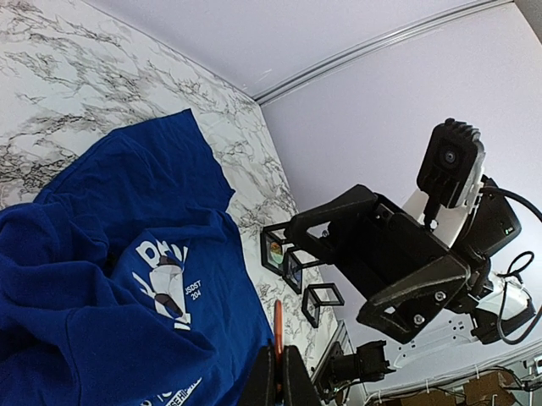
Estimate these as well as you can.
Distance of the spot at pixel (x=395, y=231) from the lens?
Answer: 19.3 cm
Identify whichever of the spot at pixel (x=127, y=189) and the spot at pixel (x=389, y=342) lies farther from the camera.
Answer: The spot at pixel (x=389, y=342)
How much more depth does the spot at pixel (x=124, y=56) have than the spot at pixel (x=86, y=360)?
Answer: 26.7 cm
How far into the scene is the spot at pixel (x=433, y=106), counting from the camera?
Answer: 68.6 cm
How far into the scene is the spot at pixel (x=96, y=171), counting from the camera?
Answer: 25.3 cm
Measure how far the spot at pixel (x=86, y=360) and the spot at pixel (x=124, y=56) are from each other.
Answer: 42.7 cm
